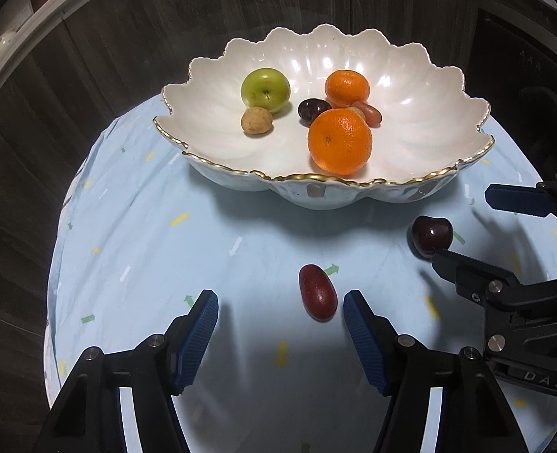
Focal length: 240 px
farther one between the point at 394,128 and the point at 187,320:
The point at 394,128.
the point at 202,257 camera range:
16 centimetres.
the point at 162,242 depth (from camera):
17 centimetres.
the point at 343,160-the point at 108,205 closer to camera:
The point at 343,160.
